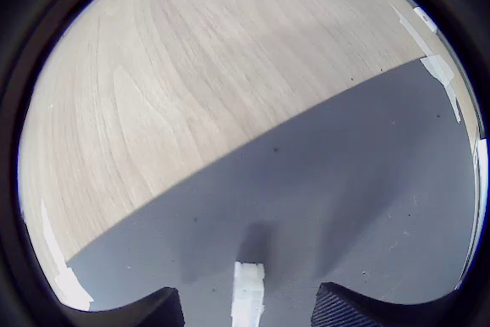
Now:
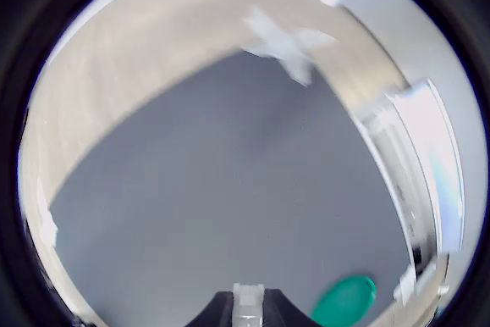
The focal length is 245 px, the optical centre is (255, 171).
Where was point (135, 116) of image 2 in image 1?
[324, 132]
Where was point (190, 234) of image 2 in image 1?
hidden
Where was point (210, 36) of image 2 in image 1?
[392, 33]
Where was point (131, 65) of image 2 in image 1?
[281, 22]
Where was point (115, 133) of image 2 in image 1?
[272, 161]
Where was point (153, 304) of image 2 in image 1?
out of view
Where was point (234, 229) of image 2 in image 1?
[413, 290]
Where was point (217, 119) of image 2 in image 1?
[430, 164]
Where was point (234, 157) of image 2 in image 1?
[436, 214]
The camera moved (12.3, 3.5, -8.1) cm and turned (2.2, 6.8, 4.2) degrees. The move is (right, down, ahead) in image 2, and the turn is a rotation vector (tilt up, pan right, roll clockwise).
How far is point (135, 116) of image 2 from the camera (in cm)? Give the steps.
Match in image 1: (324, 132)
Lens distortion: too large to triangulate
Depth ≈ 18.2 cm
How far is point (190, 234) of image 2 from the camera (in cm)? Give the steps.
Match in image 1: hidden, so can't triangulate
Depth ≈ 18.4 cm
